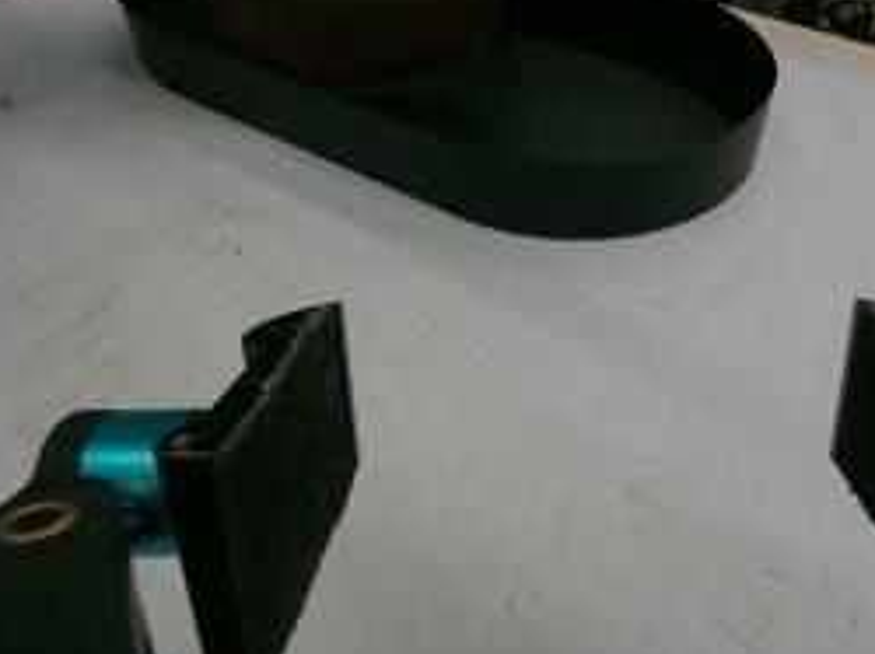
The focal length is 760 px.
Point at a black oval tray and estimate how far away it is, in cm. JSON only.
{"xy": [579, 134], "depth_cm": 29.9}
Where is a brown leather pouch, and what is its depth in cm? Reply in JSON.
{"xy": [341, 29], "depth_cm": 29.4}
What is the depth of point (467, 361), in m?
0.217
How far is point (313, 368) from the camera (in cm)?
9.9
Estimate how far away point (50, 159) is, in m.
0.280
